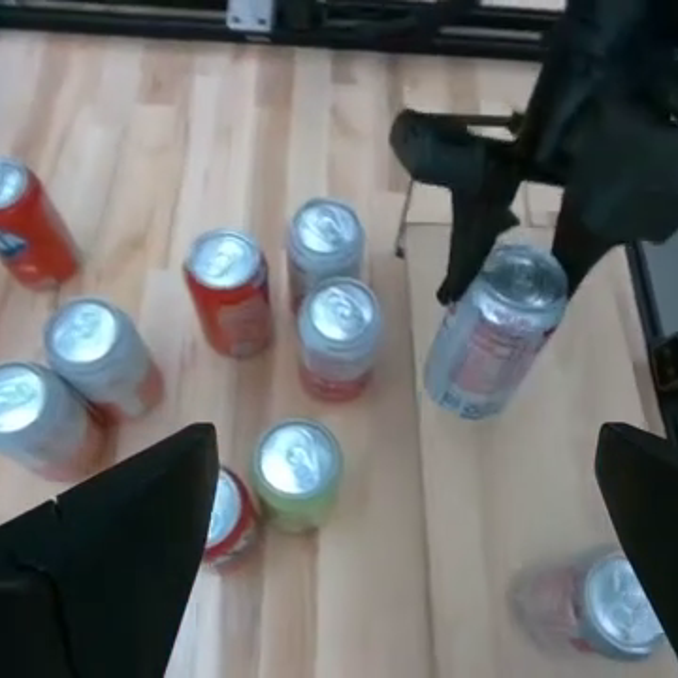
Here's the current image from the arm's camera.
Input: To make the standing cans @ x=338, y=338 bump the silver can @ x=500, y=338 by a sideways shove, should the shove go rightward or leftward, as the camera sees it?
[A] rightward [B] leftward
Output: A
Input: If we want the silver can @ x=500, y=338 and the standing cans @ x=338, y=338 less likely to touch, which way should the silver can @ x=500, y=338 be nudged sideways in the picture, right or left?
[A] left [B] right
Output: B
